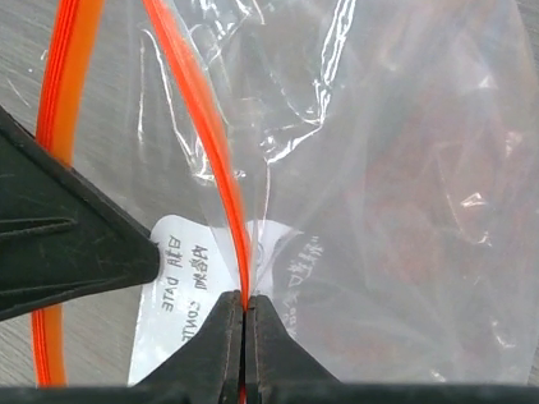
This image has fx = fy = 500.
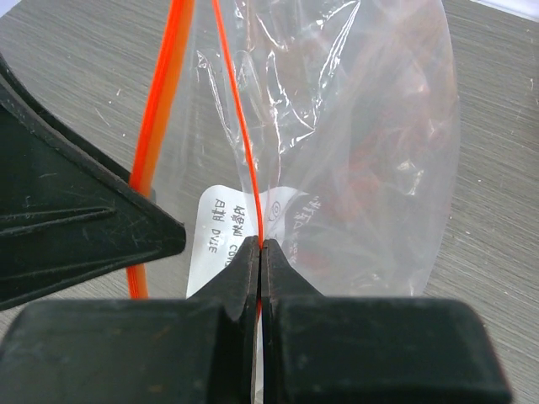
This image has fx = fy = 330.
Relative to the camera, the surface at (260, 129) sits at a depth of 39 centimeters.
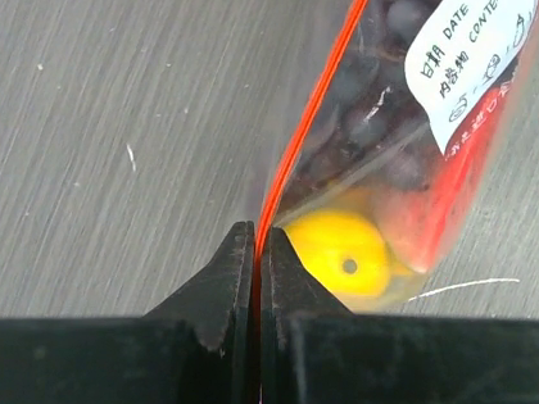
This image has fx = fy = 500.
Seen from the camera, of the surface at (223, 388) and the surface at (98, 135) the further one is the surface at (98, 135).
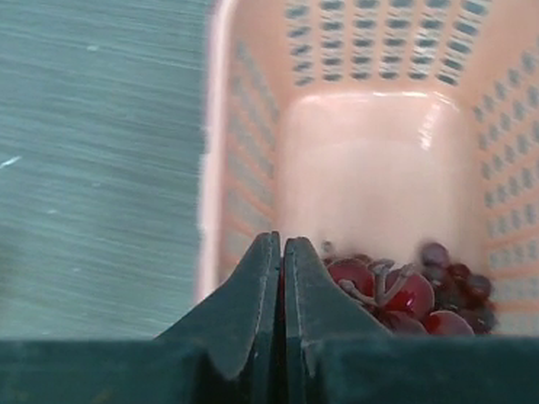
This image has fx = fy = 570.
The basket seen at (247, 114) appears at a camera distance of 34 centimeters.
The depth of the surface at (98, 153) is 48 centimeters.
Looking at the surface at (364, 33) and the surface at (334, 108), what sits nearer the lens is the surface at (364, 33).
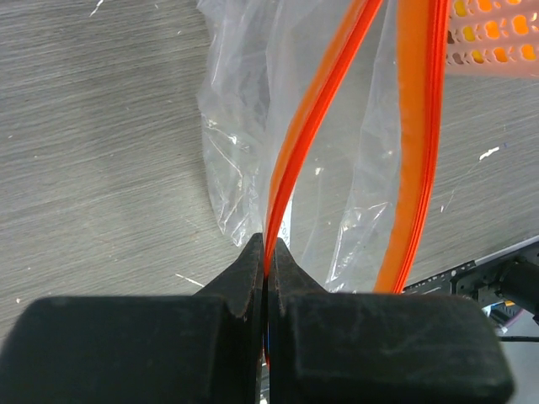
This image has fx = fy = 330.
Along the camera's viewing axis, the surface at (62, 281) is 31 centimeters out.
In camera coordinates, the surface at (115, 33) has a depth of 26 centimeters.
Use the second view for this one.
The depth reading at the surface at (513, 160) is 37 centimeters.
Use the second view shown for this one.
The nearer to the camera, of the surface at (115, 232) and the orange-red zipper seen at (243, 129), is the surface at (115, 232).
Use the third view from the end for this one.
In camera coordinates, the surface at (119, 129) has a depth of 42 centimeters.
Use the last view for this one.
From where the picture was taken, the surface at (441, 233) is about 43 centimeters away.
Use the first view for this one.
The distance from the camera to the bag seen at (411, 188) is 36 centimeters.
